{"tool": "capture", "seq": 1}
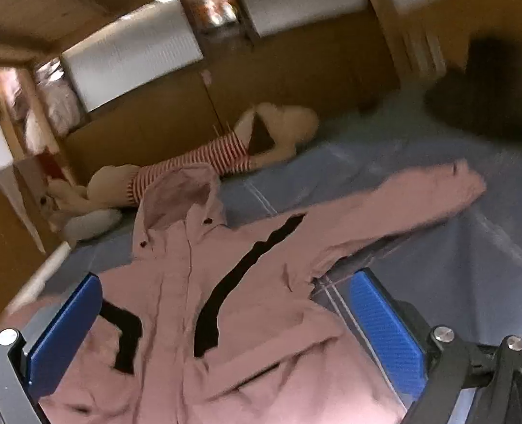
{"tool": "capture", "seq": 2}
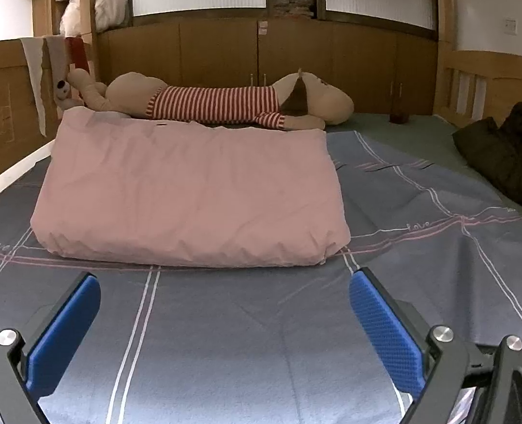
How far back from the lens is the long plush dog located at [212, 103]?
113.1 cm
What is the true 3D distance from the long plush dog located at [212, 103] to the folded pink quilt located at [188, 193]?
80.0 cm
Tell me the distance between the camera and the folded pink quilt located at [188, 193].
44.6 cm
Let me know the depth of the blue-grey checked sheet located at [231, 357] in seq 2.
32.6 cm
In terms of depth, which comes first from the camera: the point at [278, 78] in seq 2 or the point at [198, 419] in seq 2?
the point at [198, 419] in seq 2
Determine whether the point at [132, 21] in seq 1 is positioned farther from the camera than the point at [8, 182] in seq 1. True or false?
true
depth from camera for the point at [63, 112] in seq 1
125.3 cm
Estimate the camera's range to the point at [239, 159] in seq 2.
50.5 cm
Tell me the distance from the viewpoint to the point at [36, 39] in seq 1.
91.3 cm
